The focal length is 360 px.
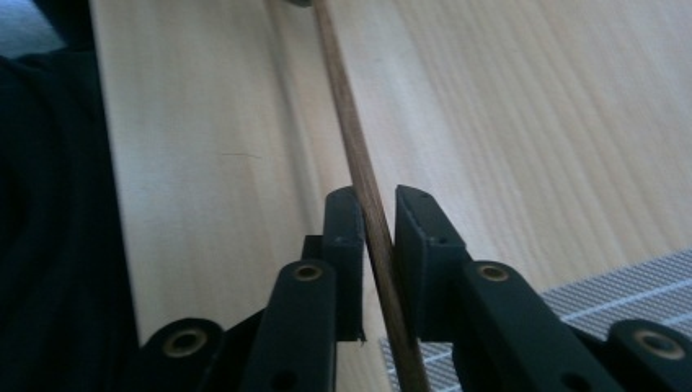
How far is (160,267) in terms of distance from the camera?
0.489 feet

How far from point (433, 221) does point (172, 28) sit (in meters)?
0.173

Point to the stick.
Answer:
(341,106)

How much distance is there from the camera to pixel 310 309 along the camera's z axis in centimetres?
6.1

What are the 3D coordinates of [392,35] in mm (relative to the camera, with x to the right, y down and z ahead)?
(25, -83, 184)

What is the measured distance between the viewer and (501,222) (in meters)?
0.159

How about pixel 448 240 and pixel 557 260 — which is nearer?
pixel 448 240

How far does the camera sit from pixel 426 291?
77mm

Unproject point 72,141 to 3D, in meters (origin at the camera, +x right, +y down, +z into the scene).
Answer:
(-0.167, -0.033, 0.215)

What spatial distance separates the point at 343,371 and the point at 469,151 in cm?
11.2

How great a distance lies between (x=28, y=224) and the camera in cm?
18.0

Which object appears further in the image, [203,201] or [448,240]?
[203,201]

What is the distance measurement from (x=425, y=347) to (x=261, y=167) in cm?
10.3

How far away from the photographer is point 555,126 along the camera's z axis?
0.564ft

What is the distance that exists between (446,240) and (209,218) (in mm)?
113

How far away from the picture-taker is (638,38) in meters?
0.187

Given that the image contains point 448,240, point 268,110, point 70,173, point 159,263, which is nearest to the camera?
point 448,240

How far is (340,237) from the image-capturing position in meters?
0.079
